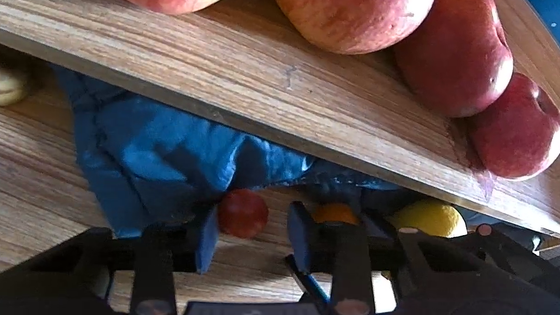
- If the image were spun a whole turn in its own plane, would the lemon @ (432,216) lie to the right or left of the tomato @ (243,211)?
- right
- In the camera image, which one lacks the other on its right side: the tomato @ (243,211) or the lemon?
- the lemon
